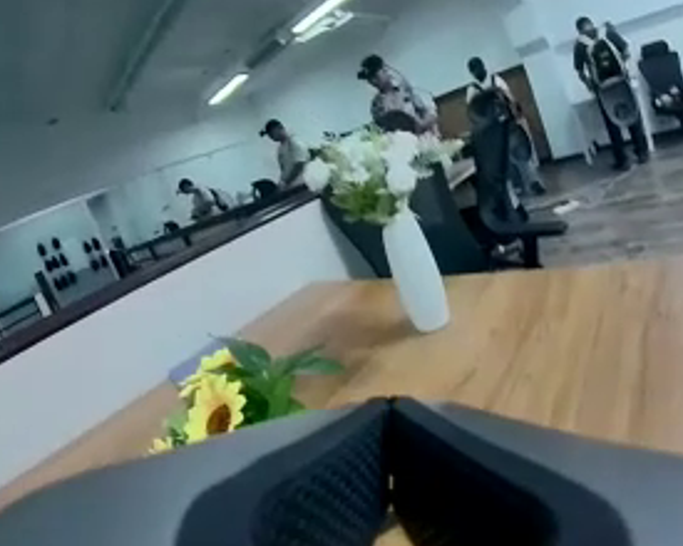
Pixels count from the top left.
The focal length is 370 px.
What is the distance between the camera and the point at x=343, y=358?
63.6 cm or so.

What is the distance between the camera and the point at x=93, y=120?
464.2 cm or so.

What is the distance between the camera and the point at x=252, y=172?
529.6 cm or so.

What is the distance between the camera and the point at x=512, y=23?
348.3 cm or so.

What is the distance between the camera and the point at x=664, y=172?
253.0 cm or so.

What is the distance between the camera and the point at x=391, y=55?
474.7 cm or so.

